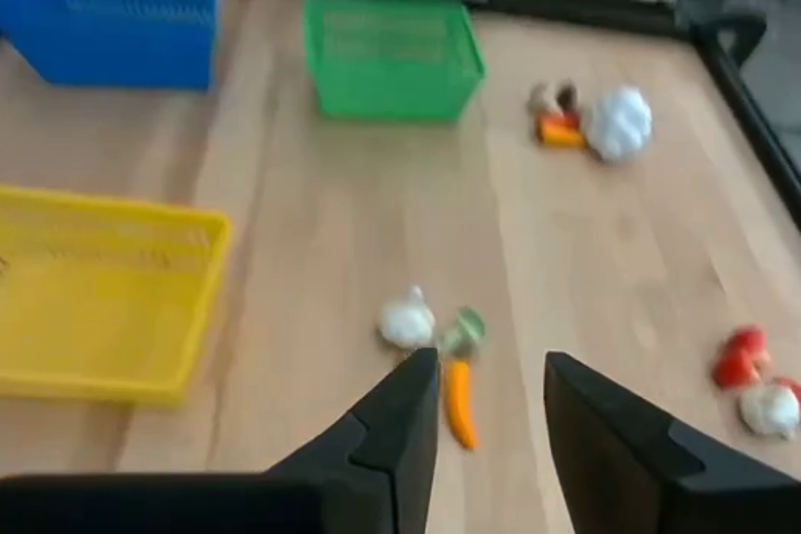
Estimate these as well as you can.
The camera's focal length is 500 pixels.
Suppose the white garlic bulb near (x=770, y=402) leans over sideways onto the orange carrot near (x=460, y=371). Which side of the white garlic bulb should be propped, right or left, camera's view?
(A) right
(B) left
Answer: B
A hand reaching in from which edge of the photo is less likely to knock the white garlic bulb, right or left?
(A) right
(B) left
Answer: B
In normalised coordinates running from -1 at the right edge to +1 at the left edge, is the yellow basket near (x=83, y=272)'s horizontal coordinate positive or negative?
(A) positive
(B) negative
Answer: A
